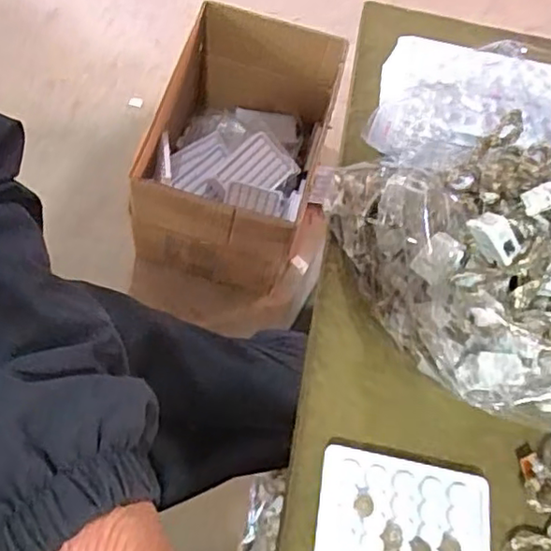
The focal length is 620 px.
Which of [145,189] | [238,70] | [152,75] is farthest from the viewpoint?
[152,75]

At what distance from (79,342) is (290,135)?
1.07 metres

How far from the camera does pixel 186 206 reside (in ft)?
3.08

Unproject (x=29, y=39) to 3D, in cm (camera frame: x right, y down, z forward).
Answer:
(-61.9, -59.2, 144.6)

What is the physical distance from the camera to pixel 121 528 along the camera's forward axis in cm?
26.2

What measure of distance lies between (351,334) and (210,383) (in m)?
0.20

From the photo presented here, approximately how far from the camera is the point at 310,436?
0.39m

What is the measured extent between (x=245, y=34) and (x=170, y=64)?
32.3 cm

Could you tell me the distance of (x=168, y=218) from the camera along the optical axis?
3.272ft

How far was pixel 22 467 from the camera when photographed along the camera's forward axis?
10.56 inches

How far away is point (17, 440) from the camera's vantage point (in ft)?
0.87

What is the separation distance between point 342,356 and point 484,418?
0.10 metres

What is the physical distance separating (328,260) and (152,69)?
3.660 feet

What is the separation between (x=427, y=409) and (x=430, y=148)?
6.50 inches

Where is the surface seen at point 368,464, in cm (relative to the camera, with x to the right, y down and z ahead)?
(5.1, 10.7, 37.9)

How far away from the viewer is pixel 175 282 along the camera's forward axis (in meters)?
1.24

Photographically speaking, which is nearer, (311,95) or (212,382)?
(212,382)

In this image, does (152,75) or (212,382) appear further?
(152,75)

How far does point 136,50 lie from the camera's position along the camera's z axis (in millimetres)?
1458

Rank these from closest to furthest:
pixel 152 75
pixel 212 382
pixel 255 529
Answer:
pixel 212 382 < pixel 255 529 < pixel 152 75

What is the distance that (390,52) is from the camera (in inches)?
20.10

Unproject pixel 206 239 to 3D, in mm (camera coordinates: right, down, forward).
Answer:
(-121, -64, 1043)

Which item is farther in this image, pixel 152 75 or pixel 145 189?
pixel 152 75
